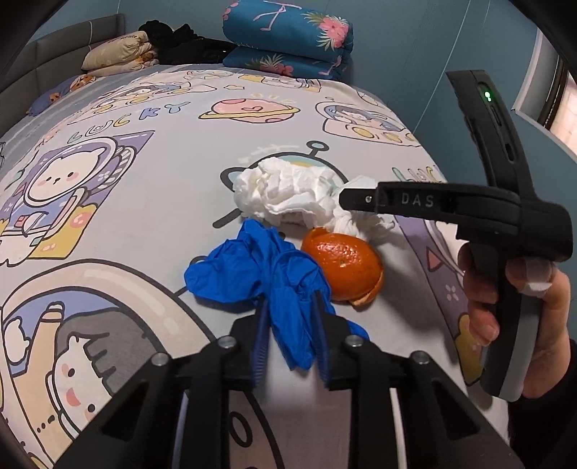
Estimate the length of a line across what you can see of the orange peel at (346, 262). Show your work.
Physical size ~ 6.2 cm
Edge pixels: (324, 227), (371, 301)
Size in pixels = sqrt((371 - 324)**2 + (301 - 227)**2) = 88 px
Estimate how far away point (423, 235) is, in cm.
22.2
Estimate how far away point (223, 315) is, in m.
0.13
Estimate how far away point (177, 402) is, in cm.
5.7
